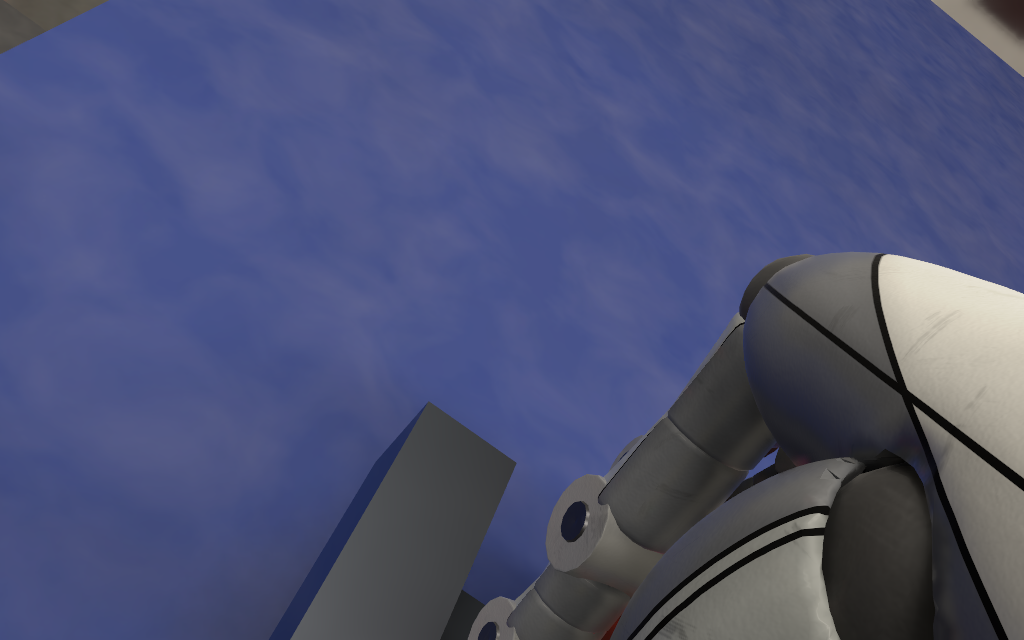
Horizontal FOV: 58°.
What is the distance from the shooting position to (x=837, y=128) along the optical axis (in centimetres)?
76.8

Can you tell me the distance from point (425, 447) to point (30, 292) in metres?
0.146

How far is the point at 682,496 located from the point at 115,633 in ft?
0.589

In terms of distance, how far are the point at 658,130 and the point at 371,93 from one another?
21.4cm

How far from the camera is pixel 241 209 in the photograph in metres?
0.366

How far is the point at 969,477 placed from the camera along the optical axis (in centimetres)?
7.4

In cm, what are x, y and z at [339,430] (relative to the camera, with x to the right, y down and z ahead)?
(-6.1, 3.9, 32.8)

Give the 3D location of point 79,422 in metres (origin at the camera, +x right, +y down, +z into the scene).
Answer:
(-0.130, 0.031, 0.280)

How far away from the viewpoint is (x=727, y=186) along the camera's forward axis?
1.968 feet

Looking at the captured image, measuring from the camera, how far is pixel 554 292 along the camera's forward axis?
1.441 ft

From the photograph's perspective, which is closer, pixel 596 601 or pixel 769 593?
pixel 769 593

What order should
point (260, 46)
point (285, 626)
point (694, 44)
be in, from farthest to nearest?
point (694, 44), point (260, 46), point (285, 626)

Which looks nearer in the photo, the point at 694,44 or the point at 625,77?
the point at 625,77

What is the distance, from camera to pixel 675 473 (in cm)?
14.3

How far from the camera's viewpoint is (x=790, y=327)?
11.4 centimetres

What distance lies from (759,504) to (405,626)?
14.1 centimetres

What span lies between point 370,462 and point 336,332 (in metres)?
0.055

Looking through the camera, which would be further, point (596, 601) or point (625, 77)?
point (625, 77)

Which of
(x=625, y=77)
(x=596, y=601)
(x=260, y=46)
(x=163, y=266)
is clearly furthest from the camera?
(x=625, y=77)

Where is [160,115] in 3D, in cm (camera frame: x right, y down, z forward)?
(-14.0, -8.2, 37.3)

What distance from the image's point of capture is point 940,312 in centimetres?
9.5

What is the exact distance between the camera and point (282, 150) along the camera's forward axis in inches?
15.69

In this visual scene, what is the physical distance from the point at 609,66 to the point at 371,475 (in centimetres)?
42.1
